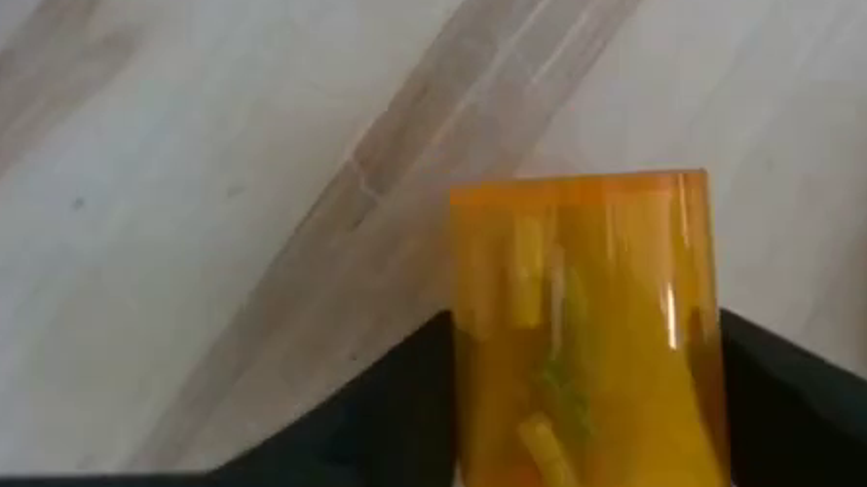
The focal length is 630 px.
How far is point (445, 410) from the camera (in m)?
0.09
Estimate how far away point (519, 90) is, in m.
0.10
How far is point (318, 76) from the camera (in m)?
0.09
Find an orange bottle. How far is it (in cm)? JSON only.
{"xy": [585, 357], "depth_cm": 8.0}
